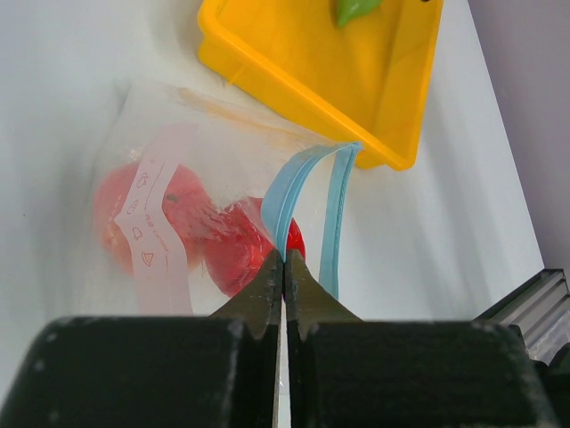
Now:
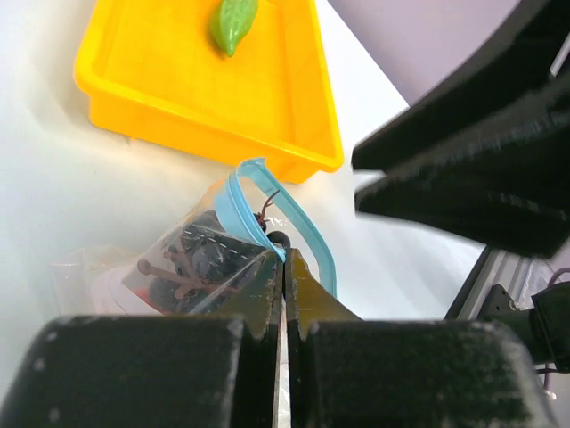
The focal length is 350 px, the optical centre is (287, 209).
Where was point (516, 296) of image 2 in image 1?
[530, 342]
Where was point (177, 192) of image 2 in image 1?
[251, 143]
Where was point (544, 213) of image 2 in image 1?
out of view
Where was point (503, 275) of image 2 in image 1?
[527, 318]
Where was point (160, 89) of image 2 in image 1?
[265, 39]
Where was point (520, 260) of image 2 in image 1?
[550, 313]
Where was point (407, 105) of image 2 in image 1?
[500, 120]
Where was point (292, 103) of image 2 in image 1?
[384, 87]
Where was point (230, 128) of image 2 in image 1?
[317, 102]
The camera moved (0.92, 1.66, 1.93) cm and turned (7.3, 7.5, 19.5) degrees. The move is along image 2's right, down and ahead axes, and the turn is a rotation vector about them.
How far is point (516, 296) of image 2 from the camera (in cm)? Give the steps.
Match in image 1: (530, 342)
Lens distortion: small
With the camera's turn undone = (530, 342) rotated by (-7.3, -7.5, -19.5) degrees = (511, 301)
Parallax in x = 511 - 516 = -5 px, too small to triangulate
Depth ≈ 53.5 cm
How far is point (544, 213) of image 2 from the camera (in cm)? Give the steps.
Match in image 1: out of view, so can't triangulate
Depth ≈ 13.2 cm
